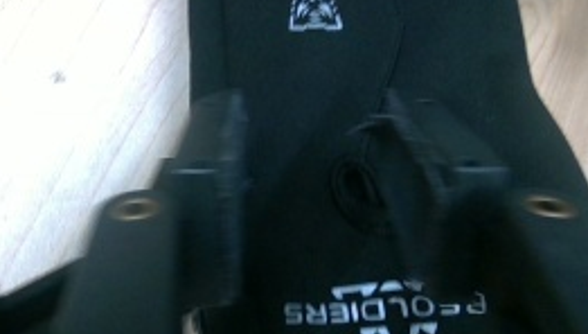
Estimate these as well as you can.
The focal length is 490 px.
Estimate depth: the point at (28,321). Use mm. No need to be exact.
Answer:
Around 64 millimeters.
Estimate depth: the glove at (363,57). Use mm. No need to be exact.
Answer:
Around 129 millimeters.
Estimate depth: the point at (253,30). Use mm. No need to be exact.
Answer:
Around 130 millimeters.
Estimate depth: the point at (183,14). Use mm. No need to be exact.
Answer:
Around 150 millimeters.
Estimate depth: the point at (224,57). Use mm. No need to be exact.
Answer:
Around 126 millimeters.
